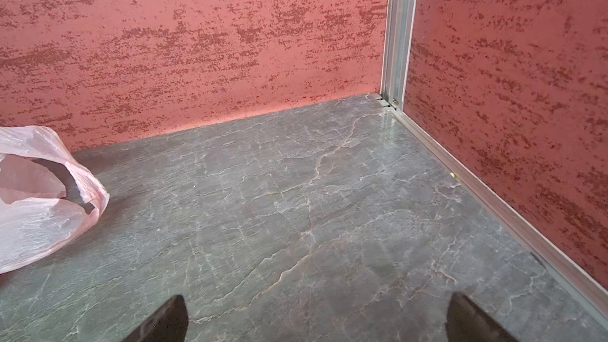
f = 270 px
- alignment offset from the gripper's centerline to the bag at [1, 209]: 27.2 centimetres to the left, 5.4 centimetres down
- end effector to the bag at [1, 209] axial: 13.2 centimetres
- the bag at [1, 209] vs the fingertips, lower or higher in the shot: higher
